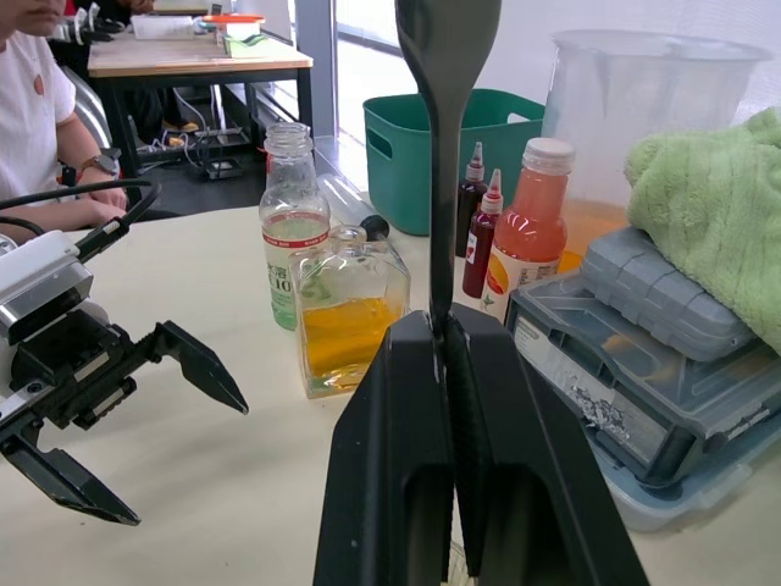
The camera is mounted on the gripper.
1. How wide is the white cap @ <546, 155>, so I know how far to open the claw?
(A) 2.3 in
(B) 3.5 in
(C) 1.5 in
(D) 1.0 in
C
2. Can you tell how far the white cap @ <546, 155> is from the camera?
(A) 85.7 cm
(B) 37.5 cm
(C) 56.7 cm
B
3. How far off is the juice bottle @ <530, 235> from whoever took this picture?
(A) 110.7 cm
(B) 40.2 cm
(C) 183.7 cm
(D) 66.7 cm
B
